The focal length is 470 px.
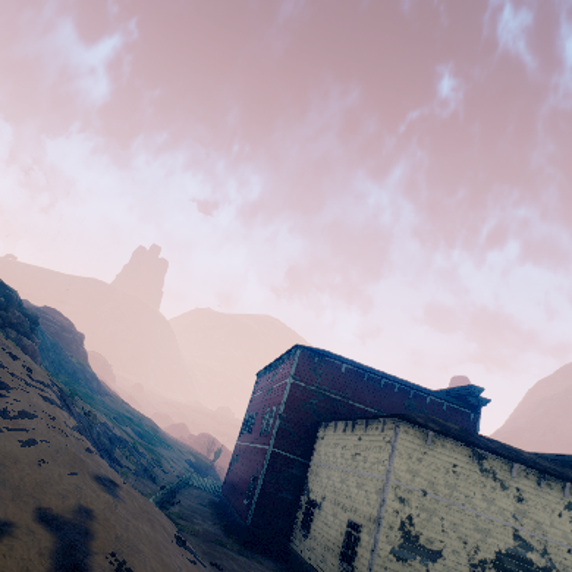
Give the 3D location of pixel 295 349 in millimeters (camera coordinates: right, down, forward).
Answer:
(453, 3907, 30592)

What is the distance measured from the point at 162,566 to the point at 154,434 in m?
51.8

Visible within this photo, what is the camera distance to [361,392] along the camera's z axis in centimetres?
3012

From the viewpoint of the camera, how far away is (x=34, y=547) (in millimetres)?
10936

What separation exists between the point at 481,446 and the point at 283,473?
12804 millimetres

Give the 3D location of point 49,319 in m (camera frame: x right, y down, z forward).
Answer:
(-35.40, 4.75, 67.79)

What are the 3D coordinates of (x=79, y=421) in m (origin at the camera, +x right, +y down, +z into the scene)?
(-10.42, 6.71, 23.54)

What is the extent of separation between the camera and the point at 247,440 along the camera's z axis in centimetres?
3719

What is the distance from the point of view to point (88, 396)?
56139 mm

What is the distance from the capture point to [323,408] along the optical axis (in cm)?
2932

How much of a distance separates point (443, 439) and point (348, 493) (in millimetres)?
4751

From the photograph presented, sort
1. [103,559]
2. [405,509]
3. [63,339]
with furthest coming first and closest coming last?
[63,339] > [405,509] > [103,559]

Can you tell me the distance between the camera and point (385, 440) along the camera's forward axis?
1861 centimetres

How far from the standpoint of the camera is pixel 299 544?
24009 millimetres

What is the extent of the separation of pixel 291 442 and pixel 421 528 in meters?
11.9

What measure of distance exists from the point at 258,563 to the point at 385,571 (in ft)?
29.8

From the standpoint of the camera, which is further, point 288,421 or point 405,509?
point 288,421

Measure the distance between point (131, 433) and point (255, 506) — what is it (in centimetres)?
2973

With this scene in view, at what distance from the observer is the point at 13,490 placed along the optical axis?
1265 centimetres

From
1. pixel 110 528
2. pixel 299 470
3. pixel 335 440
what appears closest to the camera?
pixel 110 528

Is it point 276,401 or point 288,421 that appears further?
point 276,401

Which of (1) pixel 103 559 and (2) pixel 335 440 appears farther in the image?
(2) pixel 335 440

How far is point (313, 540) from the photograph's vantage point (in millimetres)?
22435
